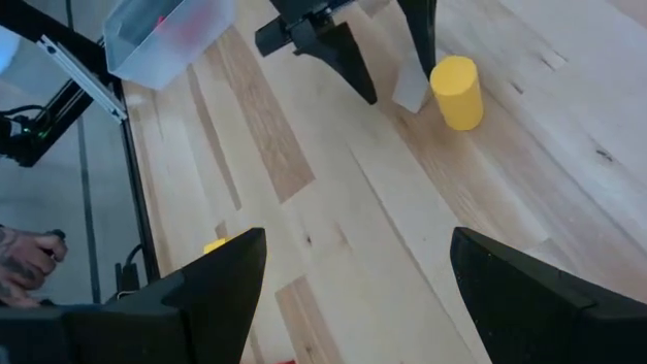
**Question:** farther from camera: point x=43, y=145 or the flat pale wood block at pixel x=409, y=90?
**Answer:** It's point x=43, y=145.

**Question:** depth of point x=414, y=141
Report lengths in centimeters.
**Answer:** 28.9 centimeters, roughly.

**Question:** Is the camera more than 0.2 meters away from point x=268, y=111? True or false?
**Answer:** true

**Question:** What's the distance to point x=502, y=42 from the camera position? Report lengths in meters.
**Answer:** It's about 0.274 meters away.

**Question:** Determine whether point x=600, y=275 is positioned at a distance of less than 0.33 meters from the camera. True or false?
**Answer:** true

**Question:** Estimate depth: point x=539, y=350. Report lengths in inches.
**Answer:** Close to 2.7 inches.

